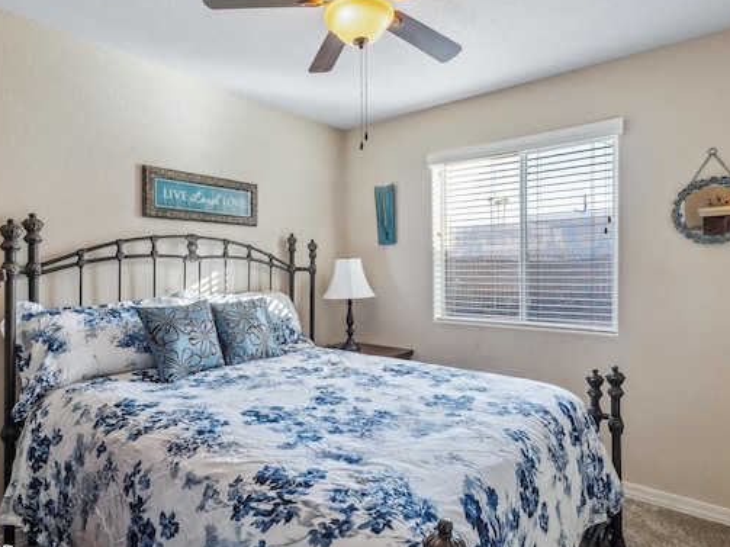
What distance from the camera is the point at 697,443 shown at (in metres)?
2.47

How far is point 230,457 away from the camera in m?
1.31

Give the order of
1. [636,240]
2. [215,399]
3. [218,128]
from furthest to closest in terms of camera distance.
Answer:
1. [218,128]
2. [636,240]
3. [215,399]

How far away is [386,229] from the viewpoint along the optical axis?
3788 millimetres

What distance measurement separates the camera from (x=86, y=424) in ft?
5.63

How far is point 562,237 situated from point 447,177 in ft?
3.20

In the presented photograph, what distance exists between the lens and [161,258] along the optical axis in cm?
287

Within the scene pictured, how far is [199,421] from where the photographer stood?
158cm

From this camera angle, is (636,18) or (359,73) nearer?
(636,18)

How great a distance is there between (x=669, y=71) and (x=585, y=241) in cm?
101

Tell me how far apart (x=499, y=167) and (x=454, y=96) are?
1.97 ft

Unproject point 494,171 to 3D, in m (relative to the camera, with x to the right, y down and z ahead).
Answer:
(0.90, -0.71, 3.25)

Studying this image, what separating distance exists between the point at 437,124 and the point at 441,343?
5.37ft

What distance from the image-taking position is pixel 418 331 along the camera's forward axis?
3.65m

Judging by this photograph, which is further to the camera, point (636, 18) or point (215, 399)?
point (636, 18)

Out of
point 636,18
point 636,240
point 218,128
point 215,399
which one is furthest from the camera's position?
point 218,128

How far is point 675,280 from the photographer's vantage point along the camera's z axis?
253cm

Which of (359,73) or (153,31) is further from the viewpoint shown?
(359,73)

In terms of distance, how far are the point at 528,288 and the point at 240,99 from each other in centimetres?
236

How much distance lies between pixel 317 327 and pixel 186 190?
59.1 inches

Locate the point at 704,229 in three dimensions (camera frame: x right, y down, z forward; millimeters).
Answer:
(1776, -228, 2428)

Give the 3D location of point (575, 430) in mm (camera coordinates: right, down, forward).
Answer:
(788, 586, 1753)

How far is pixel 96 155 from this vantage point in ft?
8.43
